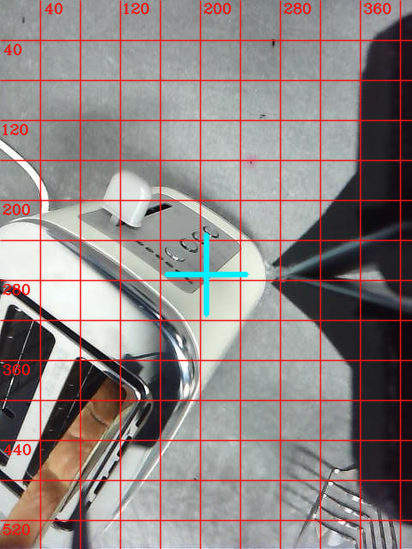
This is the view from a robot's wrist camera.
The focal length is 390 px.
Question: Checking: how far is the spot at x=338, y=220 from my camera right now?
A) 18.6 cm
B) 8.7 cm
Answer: B)

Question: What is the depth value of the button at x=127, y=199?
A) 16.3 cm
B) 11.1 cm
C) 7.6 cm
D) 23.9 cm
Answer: D)

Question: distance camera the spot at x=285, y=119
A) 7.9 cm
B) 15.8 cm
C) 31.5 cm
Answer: C)

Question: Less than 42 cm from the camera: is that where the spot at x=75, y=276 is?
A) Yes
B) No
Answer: A)

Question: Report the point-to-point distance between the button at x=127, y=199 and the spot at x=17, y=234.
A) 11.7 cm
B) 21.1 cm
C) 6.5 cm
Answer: C)

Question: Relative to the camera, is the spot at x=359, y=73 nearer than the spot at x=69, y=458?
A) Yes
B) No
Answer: B)

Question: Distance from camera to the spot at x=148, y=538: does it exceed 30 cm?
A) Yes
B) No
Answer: A)

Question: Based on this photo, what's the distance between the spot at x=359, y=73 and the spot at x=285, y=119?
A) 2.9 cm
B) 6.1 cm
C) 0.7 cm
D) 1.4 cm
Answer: B)

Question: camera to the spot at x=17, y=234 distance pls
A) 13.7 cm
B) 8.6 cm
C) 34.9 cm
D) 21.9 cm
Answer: D)

